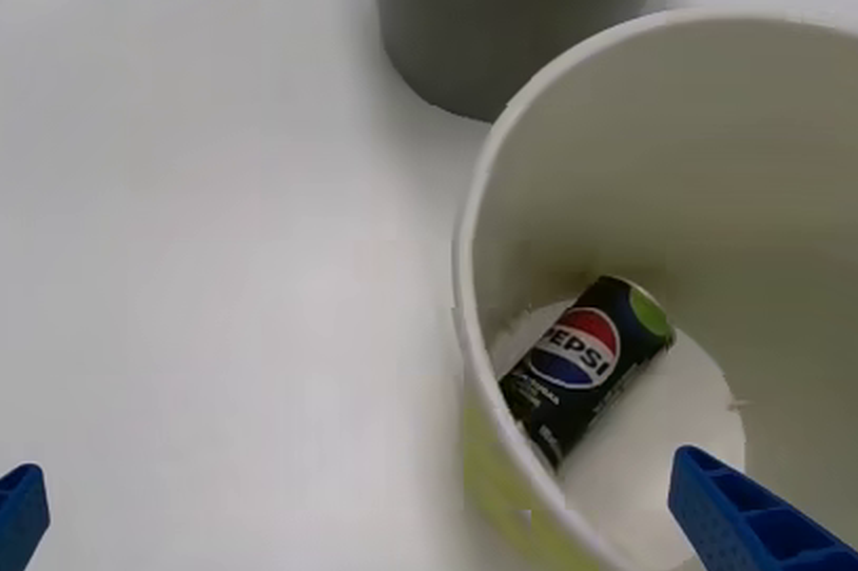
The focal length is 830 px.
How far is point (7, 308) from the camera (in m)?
0.469
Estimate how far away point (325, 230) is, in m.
0.497
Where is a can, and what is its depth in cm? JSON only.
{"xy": [580, 361], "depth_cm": 42.0}
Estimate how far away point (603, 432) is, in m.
0.453
